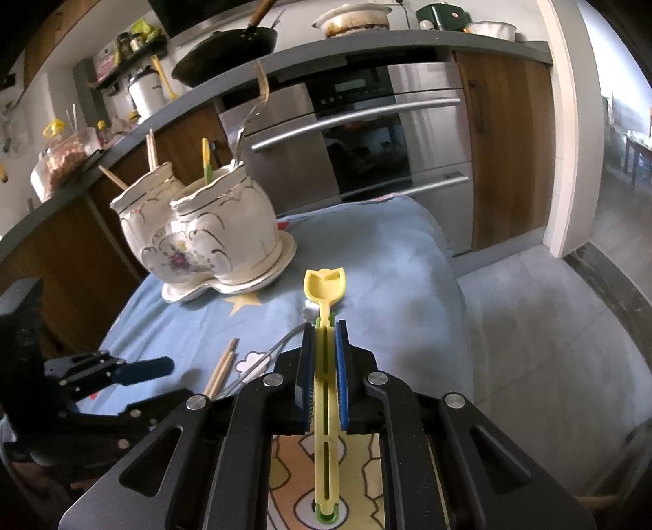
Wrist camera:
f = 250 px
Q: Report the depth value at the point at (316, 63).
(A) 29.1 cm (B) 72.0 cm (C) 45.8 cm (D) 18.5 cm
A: (C) 45.8 cm
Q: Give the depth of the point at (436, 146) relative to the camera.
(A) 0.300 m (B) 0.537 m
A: (B) 0.537 m
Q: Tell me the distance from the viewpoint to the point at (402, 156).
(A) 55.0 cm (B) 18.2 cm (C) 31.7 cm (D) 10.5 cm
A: (A) 55.0 cm
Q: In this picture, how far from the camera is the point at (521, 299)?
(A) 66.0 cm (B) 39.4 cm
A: (A) 66.0 cm
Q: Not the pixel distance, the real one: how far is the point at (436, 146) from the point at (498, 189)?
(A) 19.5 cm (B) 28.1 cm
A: (B) 28.1 cm
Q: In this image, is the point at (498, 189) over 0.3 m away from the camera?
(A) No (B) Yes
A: (B) Yes
